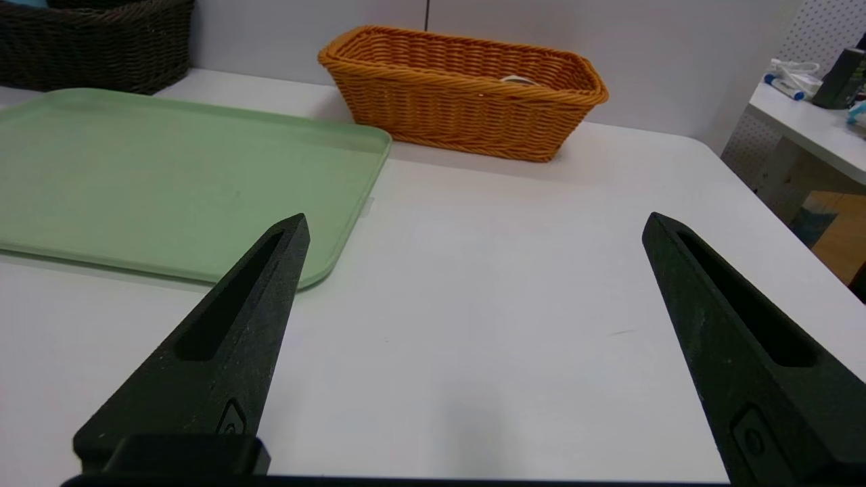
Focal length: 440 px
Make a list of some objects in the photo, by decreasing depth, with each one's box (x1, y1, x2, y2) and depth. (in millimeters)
white object: [765, 74, 806, 101]; 953 mm
white object: [748, 83, 866, 184]; 737 mm
white object: [428, 0, 800, 154]; 565 mm
dark brown wicker basket: [0, 0, 195, 94]; 488 mm
orange wicker basket: [319, 26, 608, 162]; 424 mm
green tray: [0, 89, 391, 287]; 364 mm
white object: [0, 70, 866, 486]; 286 mm

